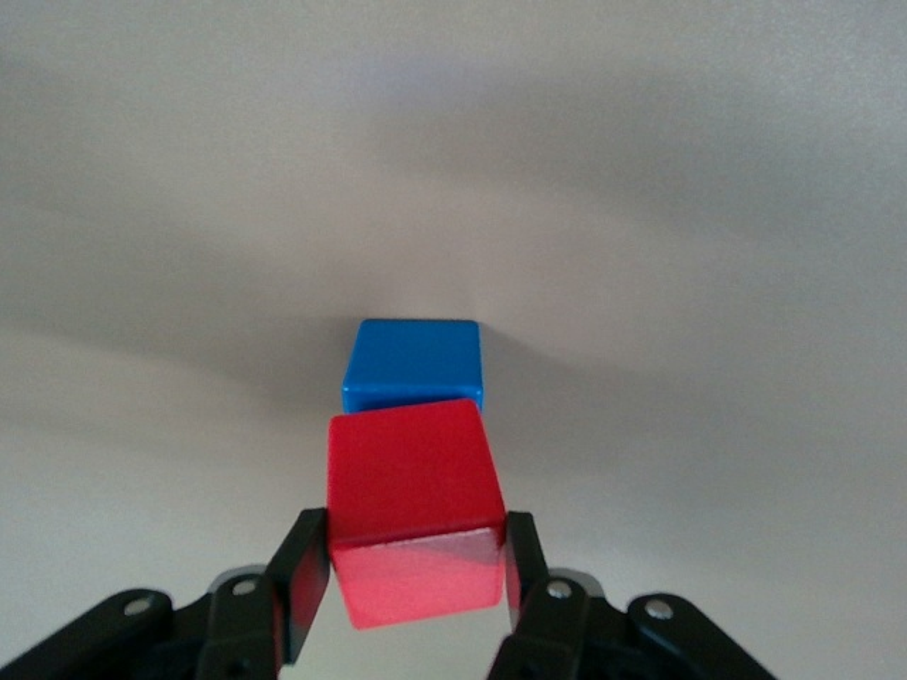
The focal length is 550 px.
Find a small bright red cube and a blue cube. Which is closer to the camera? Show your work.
Small bright red cube: pixel (417, 512), depth ≈ 15.0 cm
Blue cube: pixel (414, 363), depth ≈ 20.3 cm
Depths: 15.0 < 20.3
Answer: small bright red cube
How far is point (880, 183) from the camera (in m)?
0.197
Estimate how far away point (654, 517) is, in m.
0.290
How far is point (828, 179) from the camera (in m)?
0.196
